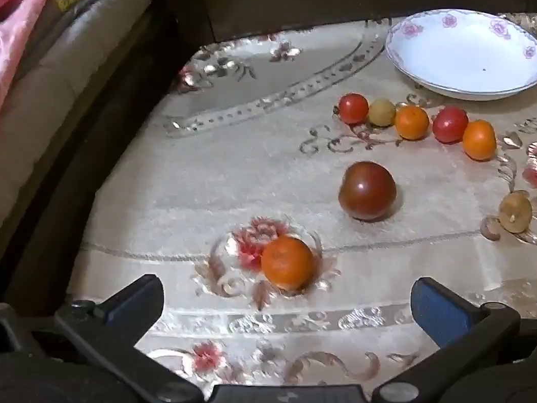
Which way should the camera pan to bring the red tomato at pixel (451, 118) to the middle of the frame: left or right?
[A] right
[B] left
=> [A] right
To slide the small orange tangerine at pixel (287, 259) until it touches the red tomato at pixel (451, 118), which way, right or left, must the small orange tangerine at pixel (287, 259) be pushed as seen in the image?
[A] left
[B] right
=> [B] right
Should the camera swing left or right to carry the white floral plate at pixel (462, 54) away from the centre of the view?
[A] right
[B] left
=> [B] left
